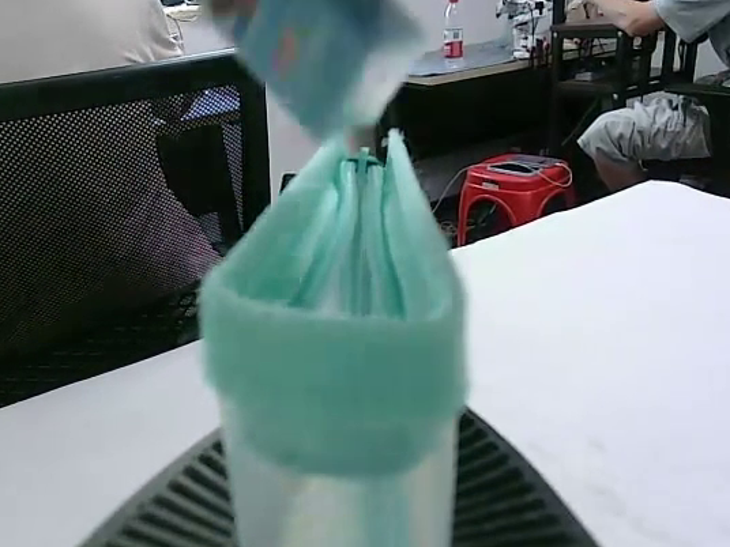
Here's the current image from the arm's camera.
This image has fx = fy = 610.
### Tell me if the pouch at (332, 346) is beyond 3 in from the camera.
yes

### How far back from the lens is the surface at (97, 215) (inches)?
Roughly 24.0 in from the viewpoint.

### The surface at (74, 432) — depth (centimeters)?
Looks like 37.0 cm.

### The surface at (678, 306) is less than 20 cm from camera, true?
no

